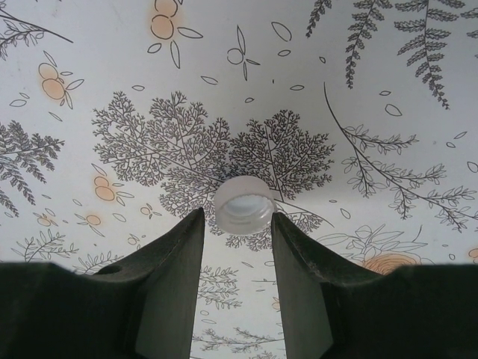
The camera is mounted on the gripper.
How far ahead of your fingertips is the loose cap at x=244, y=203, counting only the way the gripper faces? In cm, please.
approx. 0.8 cm

